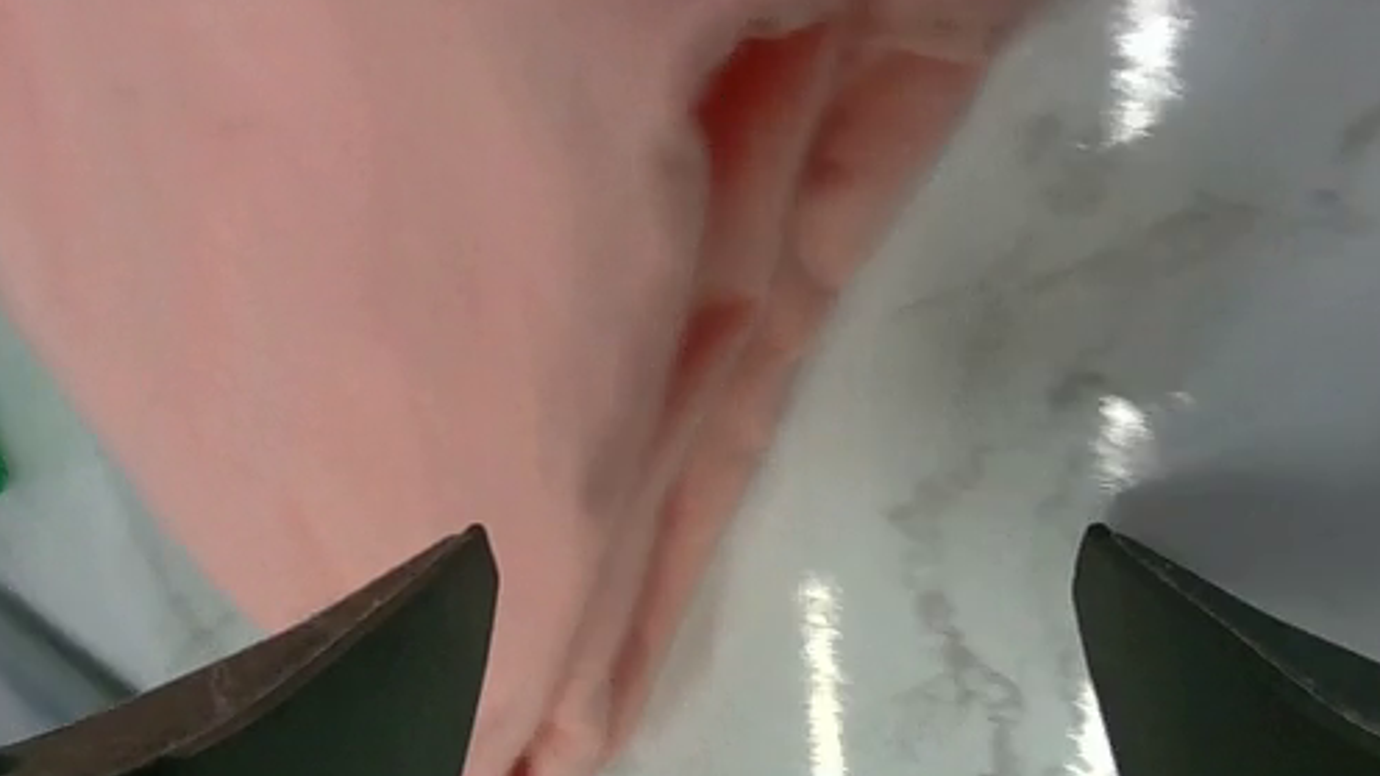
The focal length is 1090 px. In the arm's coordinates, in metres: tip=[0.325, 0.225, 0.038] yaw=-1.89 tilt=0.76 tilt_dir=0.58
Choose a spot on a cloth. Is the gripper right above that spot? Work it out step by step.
Cloth: at (424, 126)
Where the gripper would land: (900, 488)
Error right in the image ≈ -0.061 m
Error up in the image ≈ 0.055 m
Image right, in the arm's axes = (cos(yaw), sin(yaw)) = (cos(-1.89), sin(-1.89)) = (-0.314, -0.949)
Image up, in the arm's axes = (-sin(yaw), cos(yaw)) = (0.949, -0.314)
Move = error right * image right + error up * image up = -0.061 * (-0.314, -0.949) + 0.055 * (0.949, -0.314) = (0.071, 0.041) m
Goal = tip + move = (0.325, 0.225) + (0.071, 0.041) = (0.396, 0.266) m
Length of the move = sqrt(0.071^2 + 0.041^2) = 0.082 m
Lined up (within 0.02 m)? 0.082 >= 0.02, so no
